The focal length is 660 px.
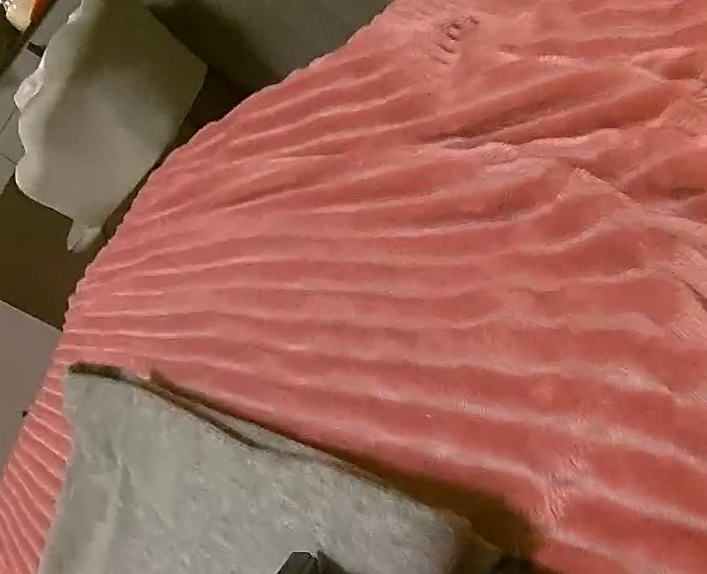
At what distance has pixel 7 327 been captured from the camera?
141.6cm

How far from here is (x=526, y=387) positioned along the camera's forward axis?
169 millimetres

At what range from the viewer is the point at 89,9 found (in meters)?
1.211

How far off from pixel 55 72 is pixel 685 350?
1.343 metres

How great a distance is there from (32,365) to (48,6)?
36.12 inches

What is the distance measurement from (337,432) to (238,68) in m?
1.550

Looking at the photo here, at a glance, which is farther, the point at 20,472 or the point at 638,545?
the point at 20,472

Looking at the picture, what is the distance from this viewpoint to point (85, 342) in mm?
498

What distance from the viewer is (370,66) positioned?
1.135ft

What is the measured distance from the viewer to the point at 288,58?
1588 mm

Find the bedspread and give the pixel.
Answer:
[657,212]

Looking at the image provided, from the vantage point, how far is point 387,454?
7.56 inches

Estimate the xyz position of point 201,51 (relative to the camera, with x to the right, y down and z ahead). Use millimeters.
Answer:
(-387, -614, 1592)

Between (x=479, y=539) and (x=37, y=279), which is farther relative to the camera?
(x=37, y=279)

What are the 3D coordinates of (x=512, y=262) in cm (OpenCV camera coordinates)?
(4.8, -0.8, 19.8)

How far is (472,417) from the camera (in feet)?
0.580

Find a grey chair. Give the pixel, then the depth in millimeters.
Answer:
(105, 96), 1280 millimeters

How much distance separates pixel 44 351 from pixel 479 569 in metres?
1.539
